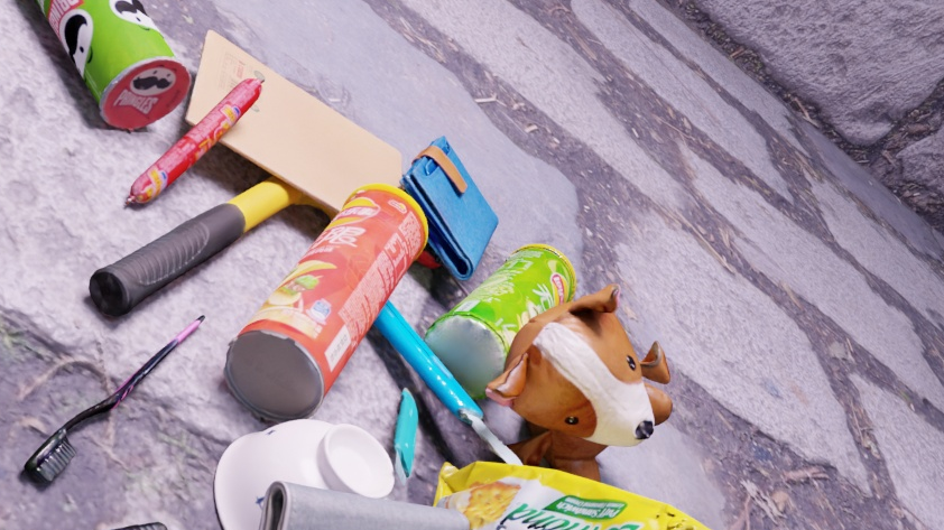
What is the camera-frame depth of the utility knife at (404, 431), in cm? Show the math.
Edge pixels: (410, 391), (400, 481)
True size parallel to the image plane ≈ 6.0 cm
Size in the image = √((410 − 400)² + (481 − 391)²) = 91 px
Focal length ≈ 1030 px
Distance from the camera = focal length × true size / size in the image = 1030 × 6.0 / 91 = 67.9 cm
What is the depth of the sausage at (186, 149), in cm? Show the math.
Edge pixels: (129, 204), (262, 79)
True size parallel to the image plane ≈ 13.3 cm
Size in the image = √((262 − 129)² + (204 − 79)²) = 183 px
Distance from the camera = focal length × true size / size in the image = 1030 × 13.3 / 183 = 74.9 cm
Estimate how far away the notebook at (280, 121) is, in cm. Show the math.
Edge pixels: (201, 56), (399, 185)
True size parallel to the image plane ≈ 19.6 cm
Size in the image = √((399 − 201)² + (185 − 56)²) = 236 px
Distance from the camera = focal length × true size / size in the image = 1030 × 19.6 / 236 = 85.5 cm
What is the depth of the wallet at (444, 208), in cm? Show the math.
Edge pixels: (413, 160), (479, 262)
True size parallel to the image plane ≈ 10.8 cm
Size in the image = √((479 − 413)² + (262 − 160)²) = 121 px
Distance from the camera = focal length × true size / size in the image = 1030 × 10.8 / 121 = 91.9 cm
